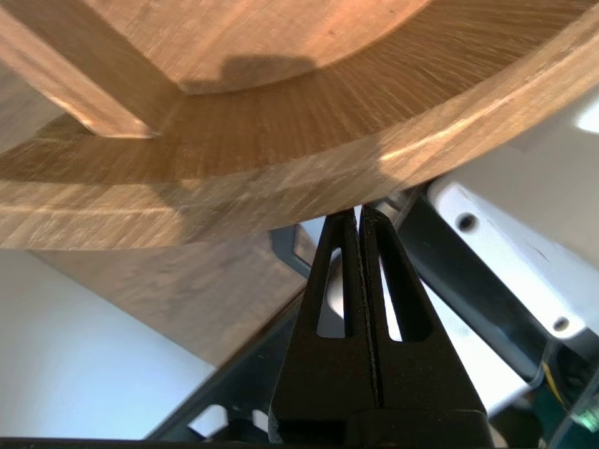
How far does the camera sit from the point at (222, 322)?
[1] 46 centimetres
[2] 96 centimetres
Answer:
[2]
How far does the camera sit from the point at (57, 347)?
[1] 313 centimetres
[2] 35 centimetres
[3] 151 centimetres
[4] 73 centimetres
Answer:
[4]
How far does the camera sit from the point at (497, 294)?
[1] 48 centimetres
[2] 24 centimetres
Answer:
[2]
How far does the camera sit from the point at (480, 323)?
[1] 24 centimetres
[2] 7 centimetres
[3] 44 centimetres
[4] 13 centimetres
Answer:
[1]
How far does the camera sit from the point at (199, 281)?
[1] 89 centimetres
[2] 26 centimetres
[3] 14 centimetres
[4] 48 centimetres
Answer:
[1]
